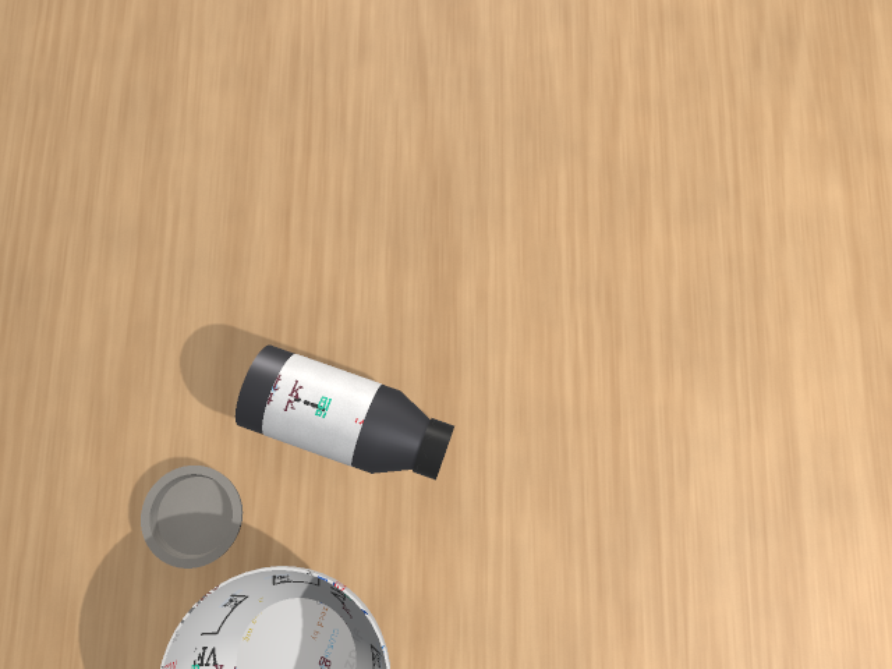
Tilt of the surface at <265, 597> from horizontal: 54 deg
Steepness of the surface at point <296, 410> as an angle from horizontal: 15 deg
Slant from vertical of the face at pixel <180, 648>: 9 deg
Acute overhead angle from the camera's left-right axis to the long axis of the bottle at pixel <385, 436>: 19 deg
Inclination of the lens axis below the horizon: 79 deg
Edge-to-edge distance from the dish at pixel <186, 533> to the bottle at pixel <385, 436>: 3 cm
